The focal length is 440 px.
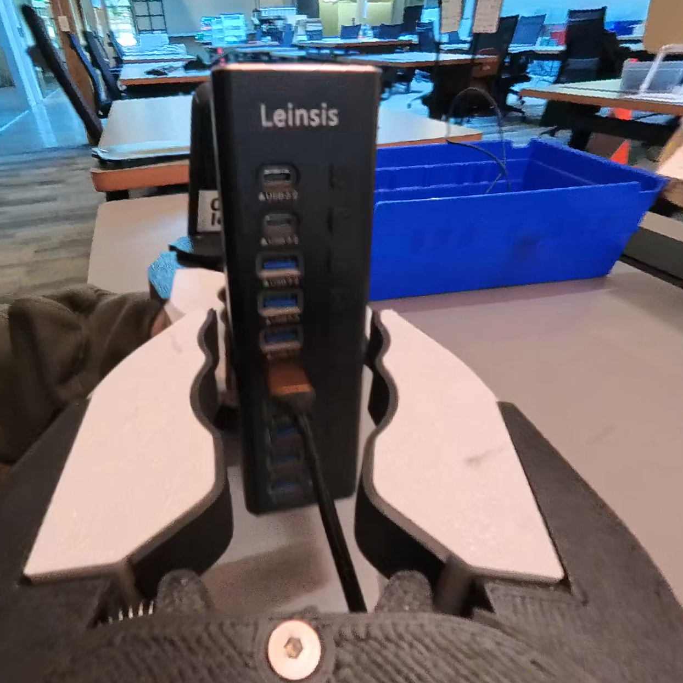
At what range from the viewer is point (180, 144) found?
79.1cm

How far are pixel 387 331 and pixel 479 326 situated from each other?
318 millimetres

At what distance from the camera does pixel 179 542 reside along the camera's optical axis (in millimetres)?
65

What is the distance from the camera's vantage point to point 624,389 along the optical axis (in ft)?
1.15

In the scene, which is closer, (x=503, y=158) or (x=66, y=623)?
(x=66, y=623)

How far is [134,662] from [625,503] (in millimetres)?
290

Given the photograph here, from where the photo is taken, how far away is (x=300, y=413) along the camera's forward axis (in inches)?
5.77

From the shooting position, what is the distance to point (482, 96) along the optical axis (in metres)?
3.65

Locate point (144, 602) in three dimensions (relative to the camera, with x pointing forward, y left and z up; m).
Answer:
(0.063, 0.030, -0.039)

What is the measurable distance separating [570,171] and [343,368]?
512mm

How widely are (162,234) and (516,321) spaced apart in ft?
1.50

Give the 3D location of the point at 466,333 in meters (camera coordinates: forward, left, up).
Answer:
(0.406, -0.109, 0.007)

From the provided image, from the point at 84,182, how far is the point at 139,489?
13.598ft

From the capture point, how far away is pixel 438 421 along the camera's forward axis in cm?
8.9

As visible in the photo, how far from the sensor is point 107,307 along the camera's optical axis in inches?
11.46

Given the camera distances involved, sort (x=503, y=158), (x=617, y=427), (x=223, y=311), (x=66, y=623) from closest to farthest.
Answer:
(x=66, y=623)
(x=223, y=311)
(x=617, y=427)
(x=503, y=158)

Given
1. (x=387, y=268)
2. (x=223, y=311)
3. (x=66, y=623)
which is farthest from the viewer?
(x=387, y=268)

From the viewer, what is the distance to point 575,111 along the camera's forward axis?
206.2 cm

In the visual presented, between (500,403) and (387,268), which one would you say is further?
(387,268)

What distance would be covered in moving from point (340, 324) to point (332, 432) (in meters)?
0.04

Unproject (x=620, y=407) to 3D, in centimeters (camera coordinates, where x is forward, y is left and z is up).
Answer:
(33.4, -19.4, -4.6)

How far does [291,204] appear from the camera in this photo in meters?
0.14
